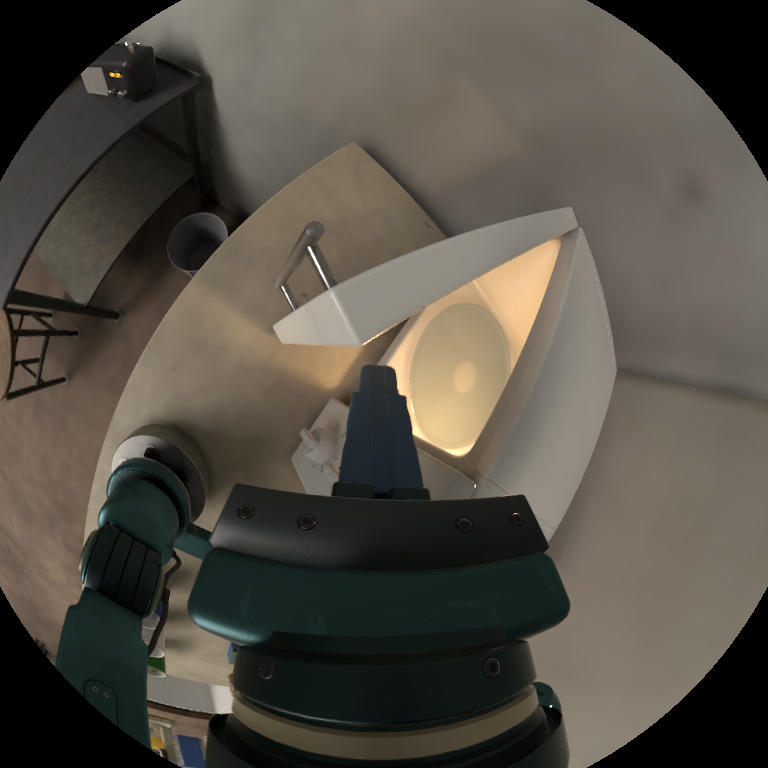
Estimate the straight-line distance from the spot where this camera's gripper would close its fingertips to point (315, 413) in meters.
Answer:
0.239

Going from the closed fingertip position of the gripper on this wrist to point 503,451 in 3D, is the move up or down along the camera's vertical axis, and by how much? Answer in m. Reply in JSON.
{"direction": "down", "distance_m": 0.055}

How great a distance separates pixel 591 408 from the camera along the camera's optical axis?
0.297 meters

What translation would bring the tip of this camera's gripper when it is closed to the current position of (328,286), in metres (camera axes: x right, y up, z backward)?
(-0.031, 0.058, 0.011)

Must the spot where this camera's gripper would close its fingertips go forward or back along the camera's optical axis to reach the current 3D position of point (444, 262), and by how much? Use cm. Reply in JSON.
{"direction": "back", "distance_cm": 4.1}

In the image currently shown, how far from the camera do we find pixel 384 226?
0.386m

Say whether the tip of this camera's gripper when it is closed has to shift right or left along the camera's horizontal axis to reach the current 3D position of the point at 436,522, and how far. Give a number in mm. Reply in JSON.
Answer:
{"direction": "right", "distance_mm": 17}

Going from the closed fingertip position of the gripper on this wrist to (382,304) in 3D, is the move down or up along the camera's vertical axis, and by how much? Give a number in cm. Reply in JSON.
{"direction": "up", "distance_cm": 3.1}

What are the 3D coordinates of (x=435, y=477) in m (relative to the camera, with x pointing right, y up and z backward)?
(0.035, -0.063, -0.168)

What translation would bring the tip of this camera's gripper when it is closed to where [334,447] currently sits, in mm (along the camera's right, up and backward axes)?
(-50, -74, -111)

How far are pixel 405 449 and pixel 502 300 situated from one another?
17.55 inches

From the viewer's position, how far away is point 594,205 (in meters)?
0.226

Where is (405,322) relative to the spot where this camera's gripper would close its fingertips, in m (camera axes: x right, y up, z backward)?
(0.041, 0.100, -0.267)

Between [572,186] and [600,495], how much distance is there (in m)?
0.543

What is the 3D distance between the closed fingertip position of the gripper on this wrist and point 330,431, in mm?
149

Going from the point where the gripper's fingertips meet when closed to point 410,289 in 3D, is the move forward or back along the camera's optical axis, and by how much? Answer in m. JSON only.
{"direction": "back", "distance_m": 0.049}

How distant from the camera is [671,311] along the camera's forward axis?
0.784ft

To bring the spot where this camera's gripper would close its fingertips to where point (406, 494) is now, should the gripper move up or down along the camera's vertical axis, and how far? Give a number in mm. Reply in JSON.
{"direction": "down", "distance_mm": 37}

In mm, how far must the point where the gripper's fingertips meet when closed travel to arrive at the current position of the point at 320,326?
51

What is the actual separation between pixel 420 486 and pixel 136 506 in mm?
264
